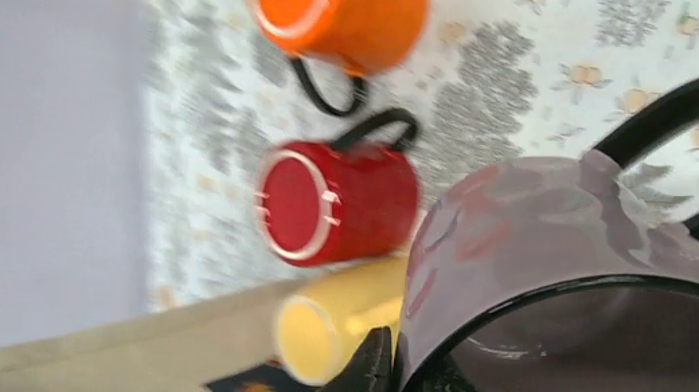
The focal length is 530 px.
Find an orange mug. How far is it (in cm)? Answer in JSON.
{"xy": [346, 7], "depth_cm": 30.0}
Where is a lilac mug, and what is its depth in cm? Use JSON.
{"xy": [588, 313], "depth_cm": 15.9}
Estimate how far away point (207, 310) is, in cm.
35.0
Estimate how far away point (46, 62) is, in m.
0.488
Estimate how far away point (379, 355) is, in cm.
12.0
